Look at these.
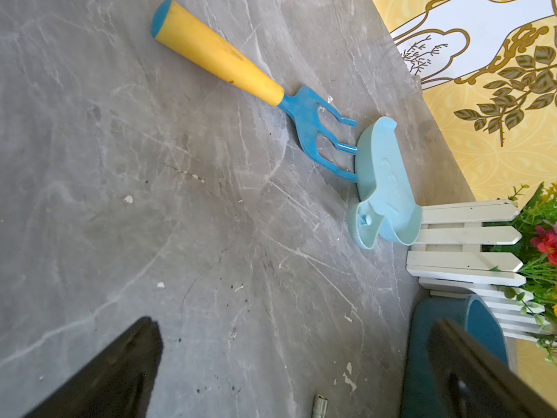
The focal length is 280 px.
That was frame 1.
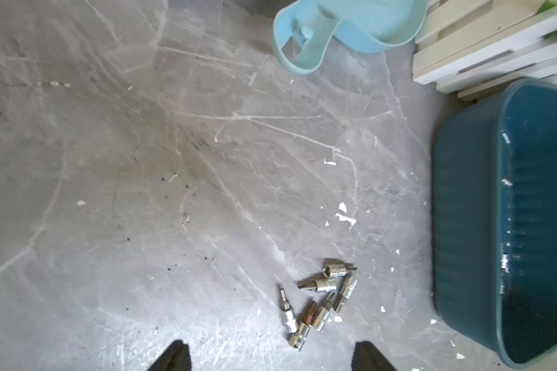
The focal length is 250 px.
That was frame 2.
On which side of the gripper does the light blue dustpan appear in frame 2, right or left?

Right

